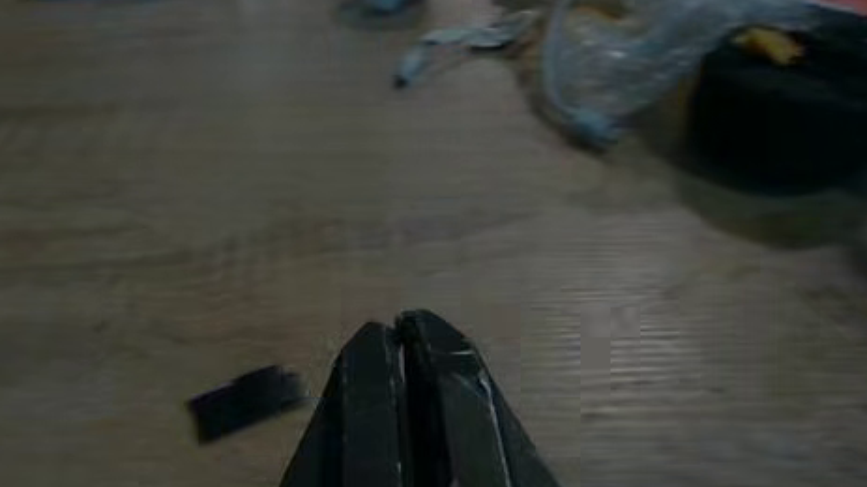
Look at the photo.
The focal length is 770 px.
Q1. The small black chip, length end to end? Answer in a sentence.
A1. In the real world, the longest dimension of the small black chip is about 3.6 centimetres.

